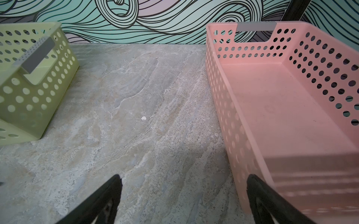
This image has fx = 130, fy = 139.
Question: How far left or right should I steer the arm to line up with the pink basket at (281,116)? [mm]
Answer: right by 168mm

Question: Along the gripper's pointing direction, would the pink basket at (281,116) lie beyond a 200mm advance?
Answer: no

